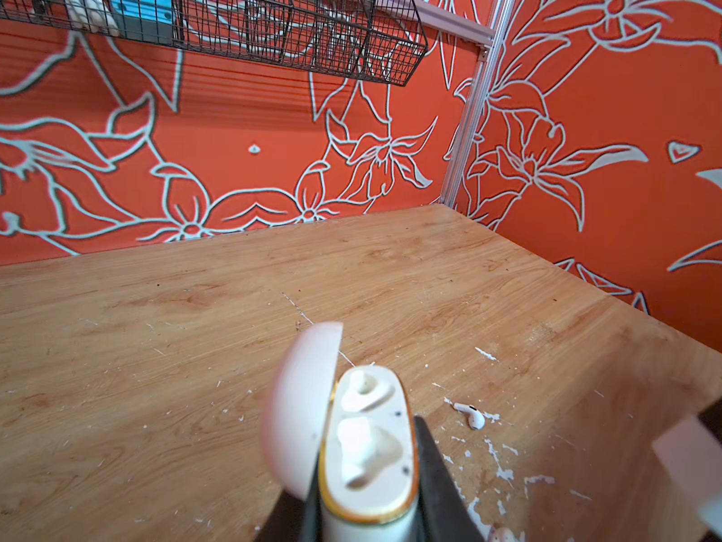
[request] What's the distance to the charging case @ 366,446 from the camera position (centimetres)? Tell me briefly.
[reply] The charging case @ 366,446 is at a depth of 7.1 centimetres.
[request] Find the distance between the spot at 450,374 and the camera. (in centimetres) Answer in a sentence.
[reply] The spot at 450,374 lies at roughly 37.0 centimetres from the camera.
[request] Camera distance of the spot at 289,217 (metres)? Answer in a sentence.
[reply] The range from the camera to the spot at 289,217 is 0.655 metres.
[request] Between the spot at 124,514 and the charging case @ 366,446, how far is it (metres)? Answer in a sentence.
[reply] The vector from the charging case @ 366,446 to the spot at 124,514 has a length of 0.260 metres.
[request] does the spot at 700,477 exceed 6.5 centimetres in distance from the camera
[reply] yes
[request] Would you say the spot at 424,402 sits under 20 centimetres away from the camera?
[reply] no
